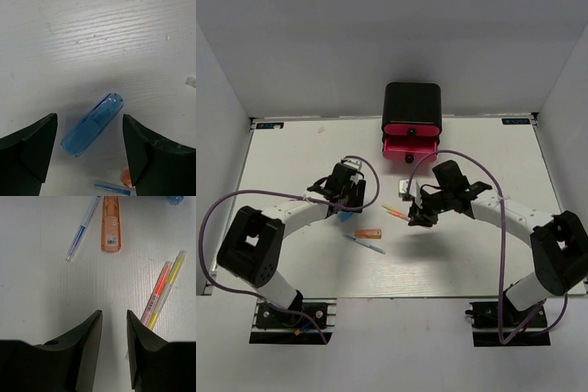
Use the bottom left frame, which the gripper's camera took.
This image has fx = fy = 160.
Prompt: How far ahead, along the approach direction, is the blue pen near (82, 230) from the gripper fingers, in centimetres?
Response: 14.1 cm

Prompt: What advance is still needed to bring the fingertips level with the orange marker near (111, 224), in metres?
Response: 0.139 m

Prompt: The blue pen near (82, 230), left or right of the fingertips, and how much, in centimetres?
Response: 5.1 cm left

